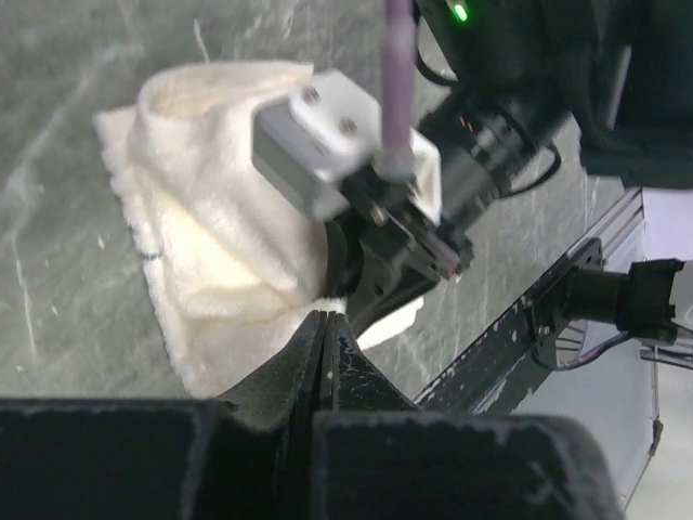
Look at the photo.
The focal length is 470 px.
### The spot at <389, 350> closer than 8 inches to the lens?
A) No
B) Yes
A

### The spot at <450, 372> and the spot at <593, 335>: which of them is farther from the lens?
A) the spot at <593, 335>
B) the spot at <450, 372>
A

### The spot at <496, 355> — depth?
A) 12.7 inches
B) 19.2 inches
B

